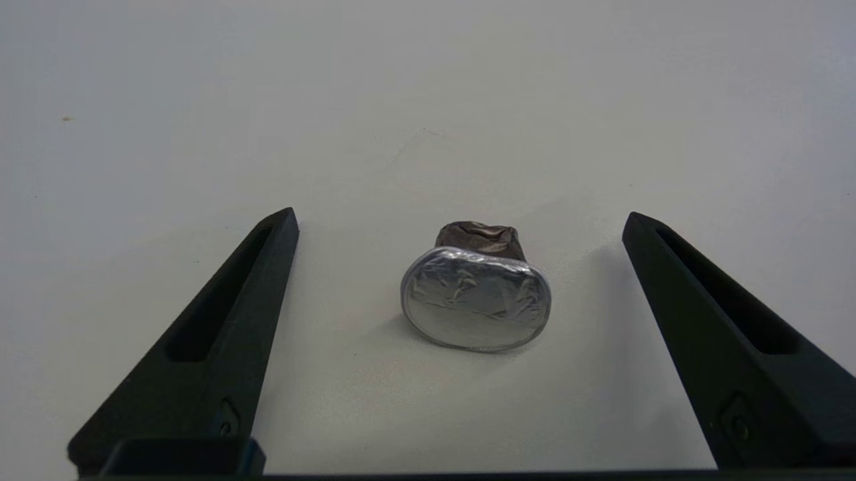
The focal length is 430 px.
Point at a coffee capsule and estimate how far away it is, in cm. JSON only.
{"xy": [476, 296], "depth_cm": 10.2}
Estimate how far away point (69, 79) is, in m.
0.147
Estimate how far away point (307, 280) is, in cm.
12.4
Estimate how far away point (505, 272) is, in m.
0.098
